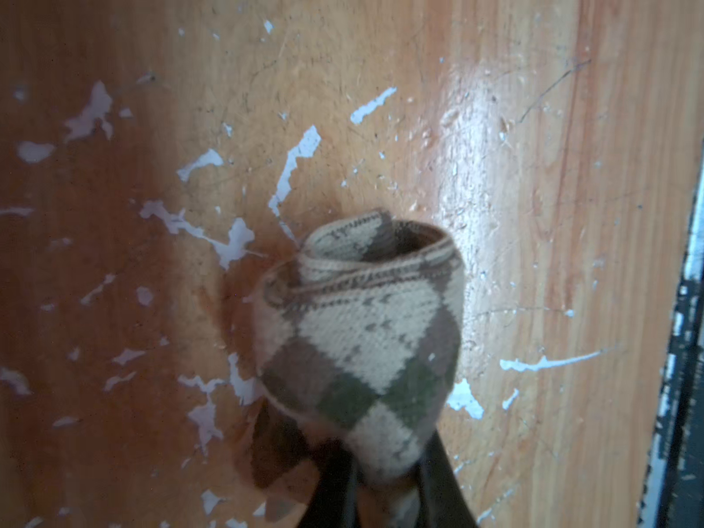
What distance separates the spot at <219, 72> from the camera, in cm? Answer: Looks like 10.0 cm.
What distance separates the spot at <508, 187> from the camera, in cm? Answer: Looks like 11.2 cm.
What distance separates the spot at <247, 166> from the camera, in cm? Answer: Looks like 10.6 cm.
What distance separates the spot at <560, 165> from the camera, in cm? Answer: Looks like 11.1 cm.
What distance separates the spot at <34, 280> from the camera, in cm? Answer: Looks like 10.9 cm.
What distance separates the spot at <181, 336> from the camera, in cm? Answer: Looks like 11.5 cm.
